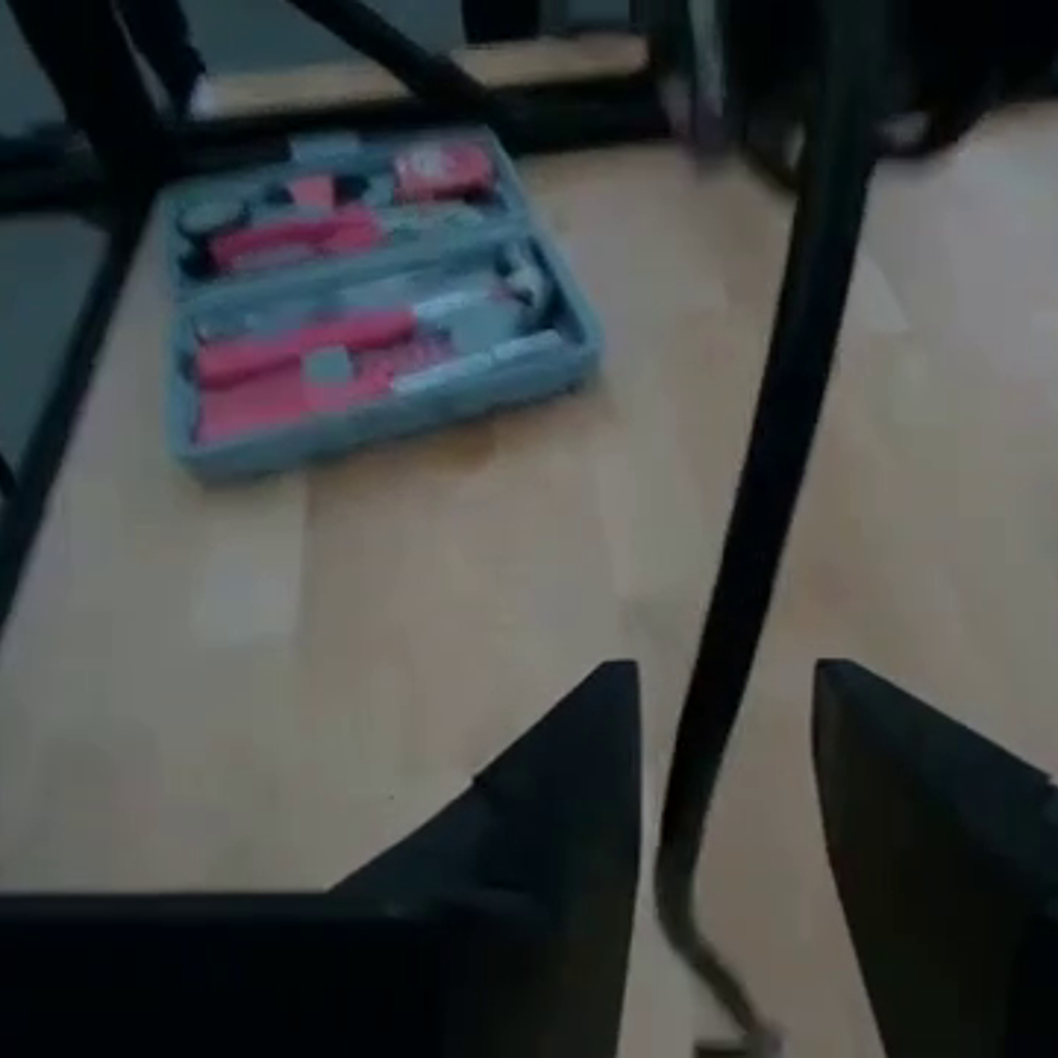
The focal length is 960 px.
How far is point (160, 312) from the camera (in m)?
0.53
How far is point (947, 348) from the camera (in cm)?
48.8
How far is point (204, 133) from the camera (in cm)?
64.2
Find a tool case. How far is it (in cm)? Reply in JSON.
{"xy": [383, 310], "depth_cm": 49.7}
